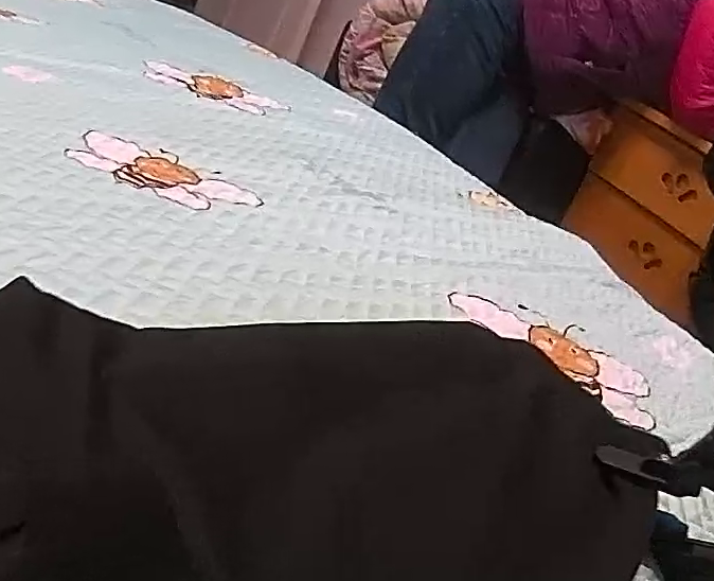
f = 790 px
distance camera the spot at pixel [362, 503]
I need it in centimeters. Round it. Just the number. 29
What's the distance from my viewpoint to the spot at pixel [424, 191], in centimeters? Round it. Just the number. 86
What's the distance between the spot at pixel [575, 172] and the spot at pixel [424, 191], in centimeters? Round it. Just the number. 82
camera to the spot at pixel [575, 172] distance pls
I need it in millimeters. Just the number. 1572
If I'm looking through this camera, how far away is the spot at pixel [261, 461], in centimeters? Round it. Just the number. 29
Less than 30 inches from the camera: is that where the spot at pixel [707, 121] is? No
